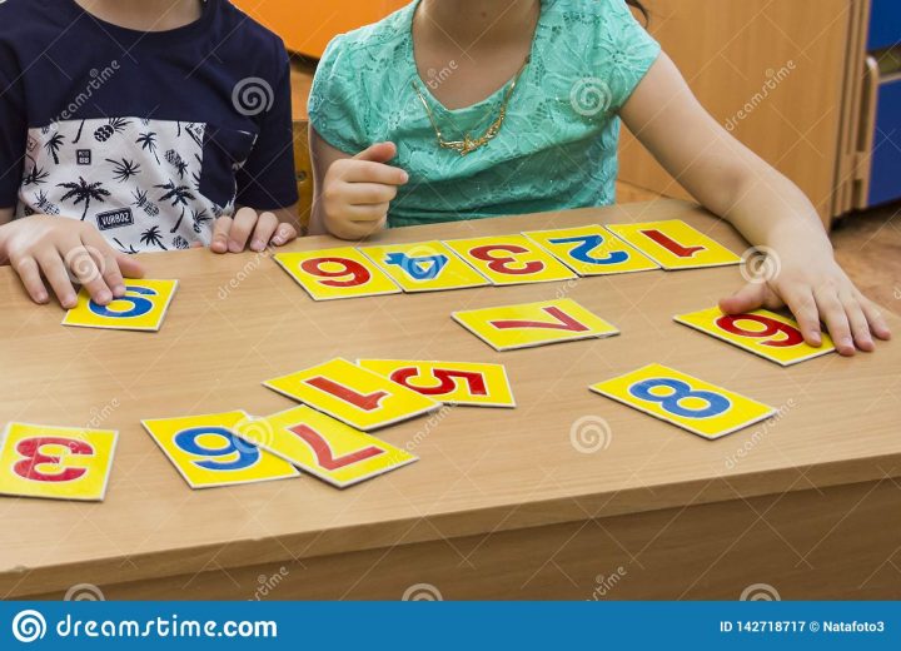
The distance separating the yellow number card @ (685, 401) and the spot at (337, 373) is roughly 18 cm.
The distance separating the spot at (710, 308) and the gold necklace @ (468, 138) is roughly 33 cm.
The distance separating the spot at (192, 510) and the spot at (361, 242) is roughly 37 cm.
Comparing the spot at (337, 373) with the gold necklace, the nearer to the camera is the spot at (337, 373).
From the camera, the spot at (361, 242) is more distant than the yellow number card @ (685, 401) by 24 cm.
